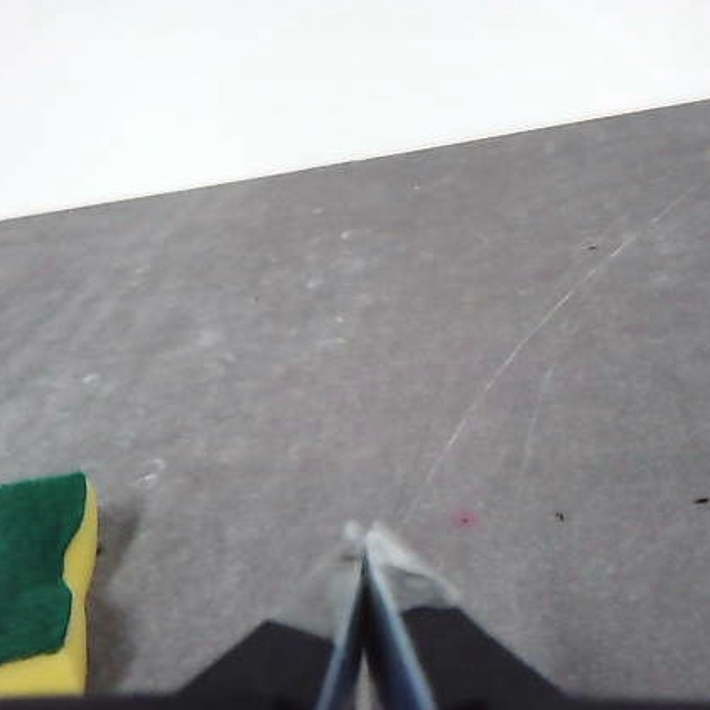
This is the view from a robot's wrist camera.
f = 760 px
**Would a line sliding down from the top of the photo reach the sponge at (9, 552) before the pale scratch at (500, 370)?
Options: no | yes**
no

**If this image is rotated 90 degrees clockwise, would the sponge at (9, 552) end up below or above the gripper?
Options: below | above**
above

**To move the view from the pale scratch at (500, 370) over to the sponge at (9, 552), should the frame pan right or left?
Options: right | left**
left

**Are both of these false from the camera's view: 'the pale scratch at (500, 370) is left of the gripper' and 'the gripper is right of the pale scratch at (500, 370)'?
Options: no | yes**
yes

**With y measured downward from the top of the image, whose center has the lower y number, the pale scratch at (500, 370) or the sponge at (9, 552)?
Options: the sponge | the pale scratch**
the pale scratch

